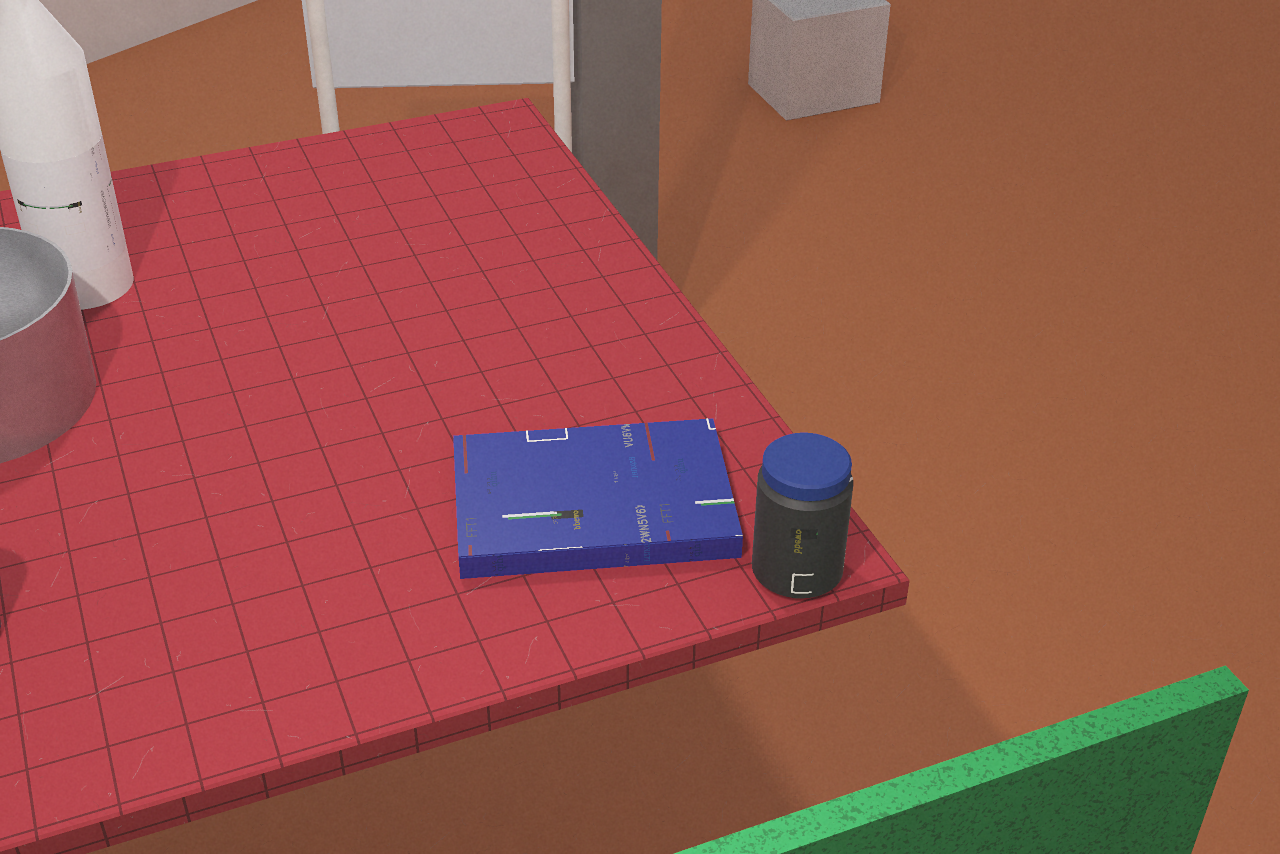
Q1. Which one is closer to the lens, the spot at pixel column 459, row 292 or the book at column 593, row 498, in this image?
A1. book at column 593, row 498

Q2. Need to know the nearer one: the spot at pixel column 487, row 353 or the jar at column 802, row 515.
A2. jar at column 802, row 515

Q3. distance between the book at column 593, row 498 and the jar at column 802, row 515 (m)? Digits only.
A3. 0.19

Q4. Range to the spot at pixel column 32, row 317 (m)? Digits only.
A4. 1.44

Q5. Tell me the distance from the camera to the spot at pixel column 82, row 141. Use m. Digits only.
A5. 1.41

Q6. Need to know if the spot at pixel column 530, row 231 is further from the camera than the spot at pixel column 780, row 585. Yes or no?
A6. yes

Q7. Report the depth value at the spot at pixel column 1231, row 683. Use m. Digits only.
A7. 0.89

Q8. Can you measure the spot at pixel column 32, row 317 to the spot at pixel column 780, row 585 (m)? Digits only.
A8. 0.73

